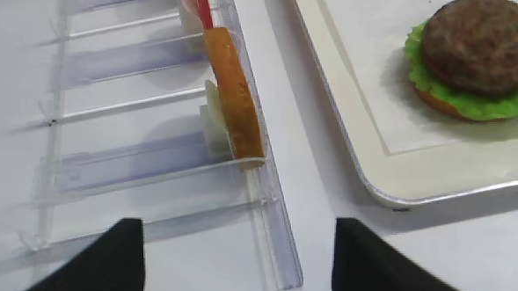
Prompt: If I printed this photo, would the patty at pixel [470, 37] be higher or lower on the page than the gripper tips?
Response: higher

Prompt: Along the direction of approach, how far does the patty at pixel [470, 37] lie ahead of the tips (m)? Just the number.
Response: 0.223

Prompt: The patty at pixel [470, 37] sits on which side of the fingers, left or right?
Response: right

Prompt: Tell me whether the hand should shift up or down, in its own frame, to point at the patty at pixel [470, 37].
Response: up

